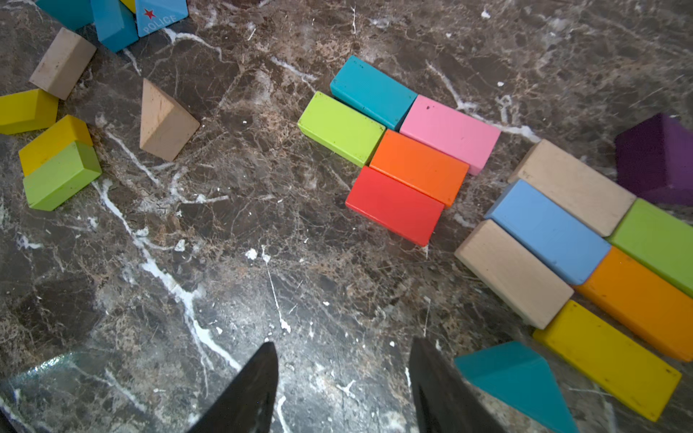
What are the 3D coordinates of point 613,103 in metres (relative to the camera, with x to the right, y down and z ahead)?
(0.184, -0.071, 0.166)

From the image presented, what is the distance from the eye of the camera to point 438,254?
6.62 inches

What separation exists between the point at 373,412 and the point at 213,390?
116 mm

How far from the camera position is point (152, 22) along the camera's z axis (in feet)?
0.755

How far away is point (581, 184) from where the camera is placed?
148mm

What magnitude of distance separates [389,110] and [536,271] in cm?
13.3

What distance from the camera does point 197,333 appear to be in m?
0.186

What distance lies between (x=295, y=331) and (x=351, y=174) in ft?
0.378

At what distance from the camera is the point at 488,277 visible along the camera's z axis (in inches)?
5.83

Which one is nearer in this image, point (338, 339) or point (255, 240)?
point (338, 339)

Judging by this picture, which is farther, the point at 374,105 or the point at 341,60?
the point at 341,60

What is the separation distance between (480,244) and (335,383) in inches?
5.08

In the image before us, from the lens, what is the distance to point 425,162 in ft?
0.538

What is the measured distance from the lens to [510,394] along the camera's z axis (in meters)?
0.124

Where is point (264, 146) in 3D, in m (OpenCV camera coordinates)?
(-0.067, -0.053, 0.201)

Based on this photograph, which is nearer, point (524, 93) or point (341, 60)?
point (524, 93)

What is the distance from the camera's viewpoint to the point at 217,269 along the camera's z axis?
19.1 cm

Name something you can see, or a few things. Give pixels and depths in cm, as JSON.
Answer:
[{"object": "building blocks", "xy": [408, 165], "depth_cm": 16.5}, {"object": "adjacent teal wedge", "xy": [513, 378], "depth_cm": 12.5}, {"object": "marble", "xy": [262, 262], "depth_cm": 18.6}]
